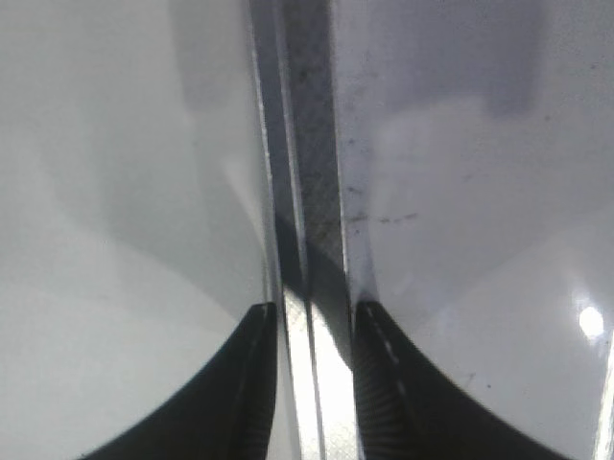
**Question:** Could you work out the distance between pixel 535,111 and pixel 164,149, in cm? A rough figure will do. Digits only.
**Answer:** 9

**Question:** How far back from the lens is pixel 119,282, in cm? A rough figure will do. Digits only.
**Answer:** 12

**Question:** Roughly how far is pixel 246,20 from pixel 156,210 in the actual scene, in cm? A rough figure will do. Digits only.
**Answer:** 5

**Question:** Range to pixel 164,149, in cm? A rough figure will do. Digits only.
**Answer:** 11

